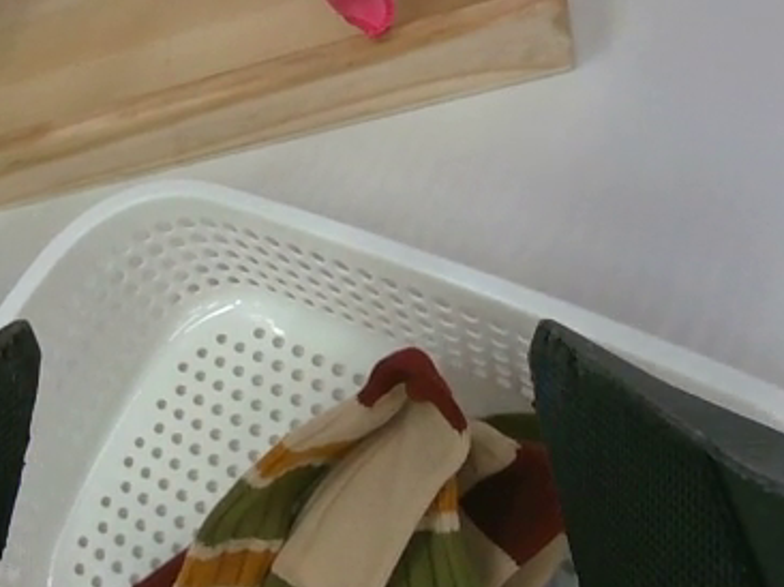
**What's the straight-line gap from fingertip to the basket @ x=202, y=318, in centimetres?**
Approximately 29.0 centimeters.

